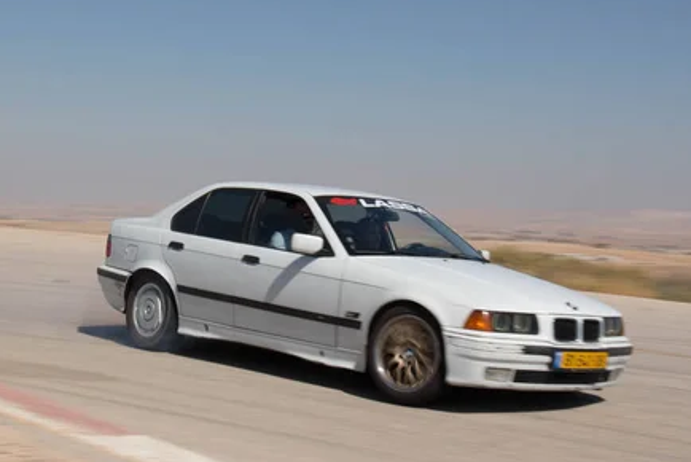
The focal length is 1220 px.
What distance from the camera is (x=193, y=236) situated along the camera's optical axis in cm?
1042

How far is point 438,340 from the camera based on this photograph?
849 centimetres

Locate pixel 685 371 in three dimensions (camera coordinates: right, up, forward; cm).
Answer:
(315, -131, 1141)

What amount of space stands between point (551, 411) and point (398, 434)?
5.40 ft

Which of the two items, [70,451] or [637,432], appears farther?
[637,432]

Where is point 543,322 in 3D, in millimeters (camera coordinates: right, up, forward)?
(1374, -635, 8494)

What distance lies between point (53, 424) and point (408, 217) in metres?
4.13

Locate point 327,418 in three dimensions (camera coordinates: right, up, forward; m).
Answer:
(-0.12, -1.23, 8.01)

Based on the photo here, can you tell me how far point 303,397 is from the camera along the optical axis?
8.76 meters

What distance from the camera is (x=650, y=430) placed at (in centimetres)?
832

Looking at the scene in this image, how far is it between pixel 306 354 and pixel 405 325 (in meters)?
0.97

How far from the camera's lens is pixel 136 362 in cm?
998

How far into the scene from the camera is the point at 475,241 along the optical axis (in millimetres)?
57428

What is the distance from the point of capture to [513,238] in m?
72.1

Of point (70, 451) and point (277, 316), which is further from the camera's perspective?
point (277, 316)

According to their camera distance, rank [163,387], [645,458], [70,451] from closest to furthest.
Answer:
[70,451] < [645,458] < [163,387]

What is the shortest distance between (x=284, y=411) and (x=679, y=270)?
2610 cm

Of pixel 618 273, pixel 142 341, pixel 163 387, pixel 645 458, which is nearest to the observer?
pixel 645 458

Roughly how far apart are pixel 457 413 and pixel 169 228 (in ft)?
11.2

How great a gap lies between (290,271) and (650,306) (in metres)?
10.3

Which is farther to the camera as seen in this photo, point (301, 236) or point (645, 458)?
point (301, 236)

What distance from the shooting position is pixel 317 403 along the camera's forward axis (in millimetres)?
8535

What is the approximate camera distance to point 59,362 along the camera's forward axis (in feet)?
32.1
